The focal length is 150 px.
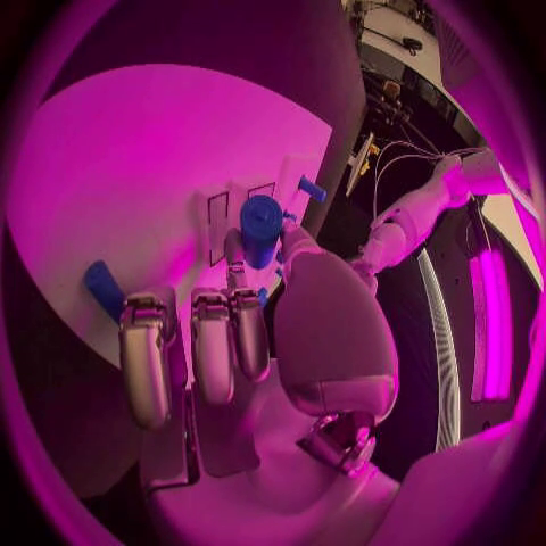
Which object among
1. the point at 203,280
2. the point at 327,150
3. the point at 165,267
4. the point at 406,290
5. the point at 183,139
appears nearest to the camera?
the point at 183,139

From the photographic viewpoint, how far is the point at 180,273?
0.392ft

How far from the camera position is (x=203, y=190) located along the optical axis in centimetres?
10.0

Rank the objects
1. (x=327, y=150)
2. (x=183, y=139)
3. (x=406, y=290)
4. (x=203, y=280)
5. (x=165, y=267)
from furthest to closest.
(x=406, y=290), (x=327, y=150), (x=203, y=280), (x=165, y=267), (x=183, y=139)

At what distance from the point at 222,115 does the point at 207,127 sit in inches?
0.52

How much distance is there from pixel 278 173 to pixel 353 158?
1597 mm

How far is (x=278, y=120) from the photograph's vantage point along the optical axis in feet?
0.397

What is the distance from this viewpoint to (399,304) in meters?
1.314

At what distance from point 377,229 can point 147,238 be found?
1.445 feet

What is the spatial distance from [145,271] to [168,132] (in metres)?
0.075

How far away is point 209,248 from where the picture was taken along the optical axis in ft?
0.398

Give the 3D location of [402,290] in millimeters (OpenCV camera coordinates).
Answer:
(1605, 183, 1447)

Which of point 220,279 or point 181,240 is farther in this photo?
point 220,279

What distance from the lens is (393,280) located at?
1.508 m

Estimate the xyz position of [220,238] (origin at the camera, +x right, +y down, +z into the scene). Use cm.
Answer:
(-4.2, -2.3, 12.5)

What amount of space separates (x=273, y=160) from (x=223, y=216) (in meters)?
0.081

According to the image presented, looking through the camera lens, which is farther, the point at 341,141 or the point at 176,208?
the point at 341,141

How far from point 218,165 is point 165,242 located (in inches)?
2.36

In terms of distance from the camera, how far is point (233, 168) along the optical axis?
114 millimetres

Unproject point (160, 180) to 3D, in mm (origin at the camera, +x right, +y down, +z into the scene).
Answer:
(-64, -43, 71)

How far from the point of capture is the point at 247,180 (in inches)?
4.99

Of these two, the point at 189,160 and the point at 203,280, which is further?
the point at 203,280

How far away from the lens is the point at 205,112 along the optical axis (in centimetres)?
7.0
